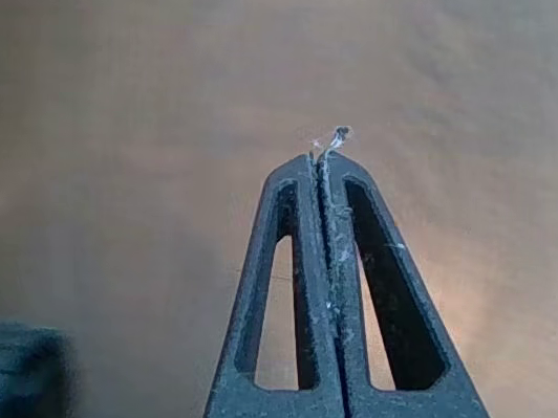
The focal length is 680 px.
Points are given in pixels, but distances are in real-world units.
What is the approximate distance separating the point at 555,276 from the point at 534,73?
5.49 inches

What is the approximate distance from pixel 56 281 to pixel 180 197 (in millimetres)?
151

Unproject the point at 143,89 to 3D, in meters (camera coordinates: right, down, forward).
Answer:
(-0.100, -0.088, 0.494)

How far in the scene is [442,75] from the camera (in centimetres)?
43.6

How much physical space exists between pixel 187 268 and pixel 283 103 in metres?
0.160

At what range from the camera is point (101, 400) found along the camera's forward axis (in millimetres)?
618

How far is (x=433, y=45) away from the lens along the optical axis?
0.431 metres

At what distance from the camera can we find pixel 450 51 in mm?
429

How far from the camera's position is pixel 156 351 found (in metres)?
0.579

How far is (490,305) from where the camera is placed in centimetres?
48.3

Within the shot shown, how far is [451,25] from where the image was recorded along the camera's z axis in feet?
1.390

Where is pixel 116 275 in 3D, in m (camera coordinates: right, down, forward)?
(-0.135, 0.055, 0.562)

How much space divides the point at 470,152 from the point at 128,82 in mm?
248

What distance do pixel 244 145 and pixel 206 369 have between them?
0.202 metres

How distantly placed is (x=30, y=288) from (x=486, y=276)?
1.256 feet

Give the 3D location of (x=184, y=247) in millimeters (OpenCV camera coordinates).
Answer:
(-75, 31, 534)

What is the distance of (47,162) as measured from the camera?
1.772ft

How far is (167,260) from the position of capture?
54.3 centimetres
